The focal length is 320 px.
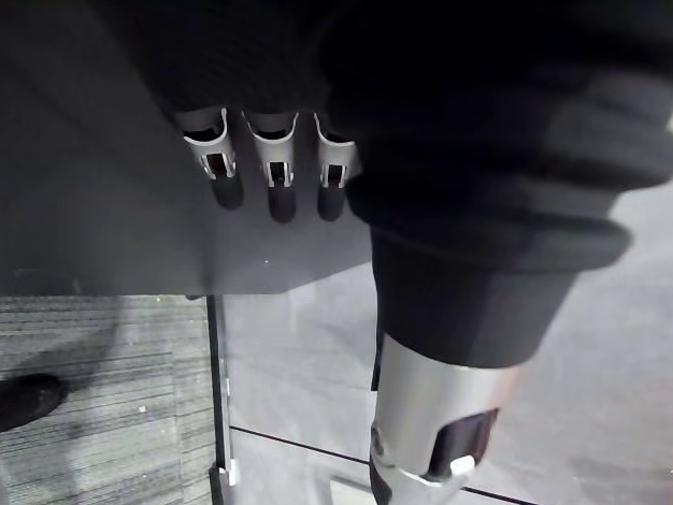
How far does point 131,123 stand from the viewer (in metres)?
0.111

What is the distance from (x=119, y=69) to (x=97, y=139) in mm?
40

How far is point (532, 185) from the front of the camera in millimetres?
42

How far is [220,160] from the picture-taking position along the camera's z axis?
128 mm

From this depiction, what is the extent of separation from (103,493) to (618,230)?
0.764 meters

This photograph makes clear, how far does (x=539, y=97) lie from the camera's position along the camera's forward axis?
0.121ft

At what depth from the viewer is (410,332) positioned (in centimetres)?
6.3

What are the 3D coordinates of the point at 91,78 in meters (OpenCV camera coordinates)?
(-0.067, -0.047, 0.092)

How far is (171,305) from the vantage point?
66.0 centimetres

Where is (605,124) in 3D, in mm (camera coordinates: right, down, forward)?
(34, -16, 41)

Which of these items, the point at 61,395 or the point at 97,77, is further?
the point at 61,395

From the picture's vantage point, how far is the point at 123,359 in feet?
1.930

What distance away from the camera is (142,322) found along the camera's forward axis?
2.034 ft

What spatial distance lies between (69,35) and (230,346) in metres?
0.716

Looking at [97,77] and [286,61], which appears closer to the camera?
[286,61]

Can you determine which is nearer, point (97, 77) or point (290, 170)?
point (97, 77)

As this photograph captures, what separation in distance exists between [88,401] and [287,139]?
649 mm

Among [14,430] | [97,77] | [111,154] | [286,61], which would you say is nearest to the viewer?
[286,61]

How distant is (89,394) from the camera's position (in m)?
0.546

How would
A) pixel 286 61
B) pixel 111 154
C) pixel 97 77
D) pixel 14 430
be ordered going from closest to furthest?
pixel 286 61 → pixel 97 77 → pixel 111 154 → pixel 14 430

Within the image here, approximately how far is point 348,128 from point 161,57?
0.039 metres

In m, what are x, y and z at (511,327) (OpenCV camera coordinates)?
(0.030, 0.013, 0.054)

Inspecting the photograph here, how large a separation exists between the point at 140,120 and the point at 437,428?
0.414 ft
